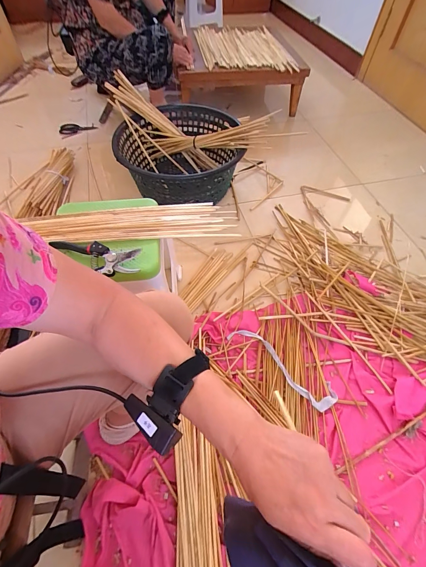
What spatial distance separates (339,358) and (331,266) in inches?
12.67

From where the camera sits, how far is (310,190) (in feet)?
4.180

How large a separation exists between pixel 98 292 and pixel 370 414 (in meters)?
0.747

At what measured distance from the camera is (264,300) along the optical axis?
3.069 ft

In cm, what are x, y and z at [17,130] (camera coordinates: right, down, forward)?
(-103.1, -81.2, 151.8)

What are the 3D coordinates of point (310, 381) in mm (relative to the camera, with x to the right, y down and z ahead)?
(265, 267, 784)

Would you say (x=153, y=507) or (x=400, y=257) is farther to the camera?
(x=400, y=257)

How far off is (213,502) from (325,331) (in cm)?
52.8

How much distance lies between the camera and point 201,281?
0.965 metres

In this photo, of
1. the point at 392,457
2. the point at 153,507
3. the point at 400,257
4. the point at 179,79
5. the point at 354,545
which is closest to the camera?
the point at 354,545

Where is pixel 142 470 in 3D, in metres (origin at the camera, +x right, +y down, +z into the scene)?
(-0.159, 0.422, 0.646)

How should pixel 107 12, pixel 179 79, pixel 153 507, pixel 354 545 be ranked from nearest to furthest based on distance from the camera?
1. pixel 354 545
2. pixel 153 507
3. pixel 107 12
4. pixel 179 79

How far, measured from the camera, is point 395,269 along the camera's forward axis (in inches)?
39.13

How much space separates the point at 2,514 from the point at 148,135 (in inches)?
49.50

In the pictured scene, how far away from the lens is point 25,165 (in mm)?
1487

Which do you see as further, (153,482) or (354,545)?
(153,482)

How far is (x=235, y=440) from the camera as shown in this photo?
0.275 meters

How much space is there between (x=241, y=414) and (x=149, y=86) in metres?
1.557

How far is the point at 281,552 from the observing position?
243mm

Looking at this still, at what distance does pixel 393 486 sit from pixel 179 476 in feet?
1.588

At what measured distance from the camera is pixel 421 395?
0.742 m

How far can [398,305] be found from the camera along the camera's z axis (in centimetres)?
89.4

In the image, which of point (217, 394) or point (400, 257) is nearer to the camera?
point (217, 394)
